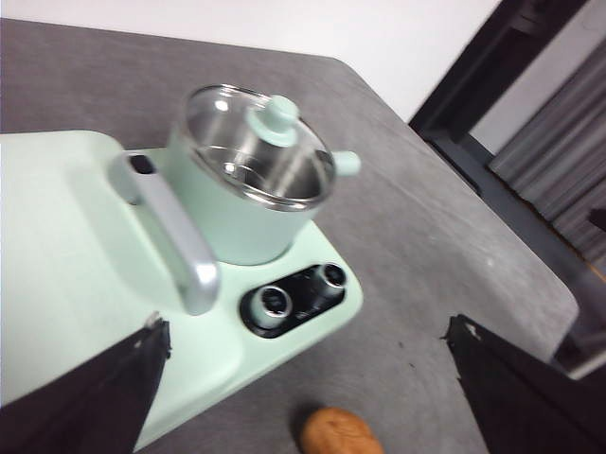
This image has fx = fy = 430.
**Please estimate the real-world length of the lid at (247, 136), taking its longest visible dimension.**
About 15.5 cm.

